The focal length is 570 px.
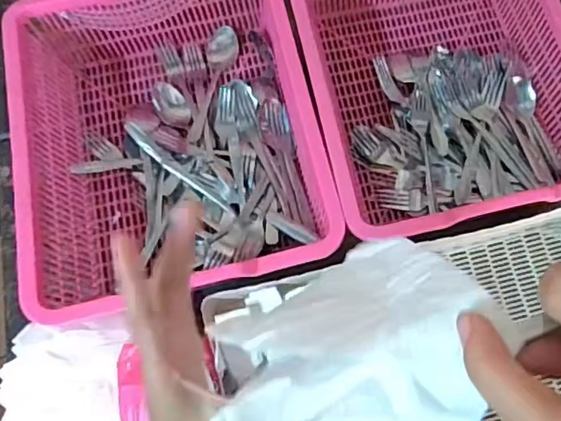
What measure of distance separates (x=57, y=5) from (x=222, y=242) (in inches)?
13.29

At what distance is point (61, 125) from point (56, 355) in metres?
0.283

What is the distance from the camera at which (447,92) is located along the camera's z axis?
675 millimetres

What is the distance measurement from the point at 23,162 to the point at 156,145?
0.138 metres

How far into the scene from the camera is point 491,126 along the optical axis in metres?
0.658

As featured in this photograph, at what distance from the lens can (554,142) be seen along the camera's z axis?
0.652 metres

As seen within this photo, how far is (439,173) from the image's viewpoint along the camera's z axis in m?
0.650

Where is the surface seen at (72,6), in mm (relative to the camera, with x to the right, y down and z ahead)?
(-236, -239, 718)

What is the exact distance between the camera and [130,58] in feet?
2.530

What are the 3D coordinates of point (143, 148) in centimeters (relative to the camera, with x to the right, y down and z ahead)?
(-15.5, -7.3, 70.8)

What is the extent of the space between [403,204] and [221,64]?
30.2cm

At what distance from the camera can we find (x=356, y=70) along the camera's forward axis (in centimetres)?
74.4

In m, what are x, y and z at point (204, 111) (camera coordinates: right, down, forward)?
(-0.089, -0.123, 0.733)

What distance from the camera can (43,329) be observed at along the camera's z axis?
0.572m

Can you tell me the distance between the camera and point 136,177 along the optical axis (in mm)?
722

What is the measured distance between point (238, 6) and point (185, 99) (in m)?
0.136

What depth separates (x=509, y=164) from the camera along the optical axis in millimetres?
643
